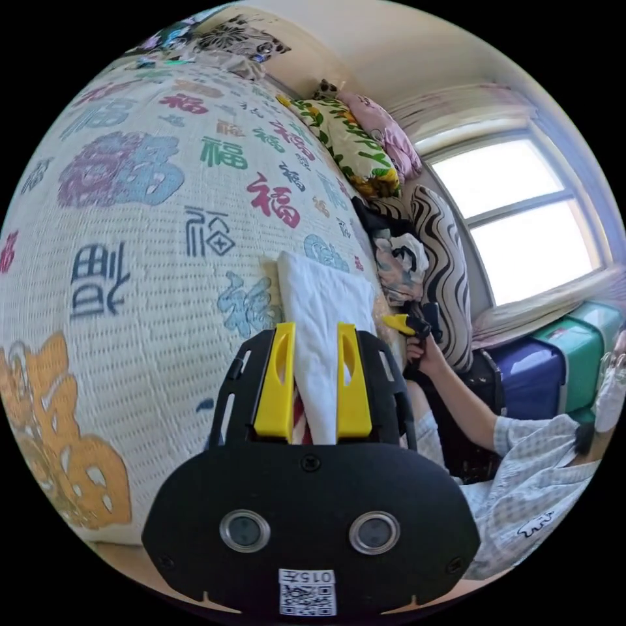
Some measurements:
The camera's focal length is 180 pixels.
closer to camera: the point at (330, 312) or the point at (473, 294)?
The point at (330, 312)

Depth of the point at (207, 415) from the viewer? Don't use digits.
Thirteen centimetres

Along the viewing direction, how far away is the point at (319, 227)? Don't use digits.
Thirty-eight centimetres

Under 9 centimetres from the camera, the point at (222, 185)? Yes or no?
No

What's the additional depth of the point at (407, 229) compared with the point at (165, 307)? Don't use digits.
Sixty centimetres

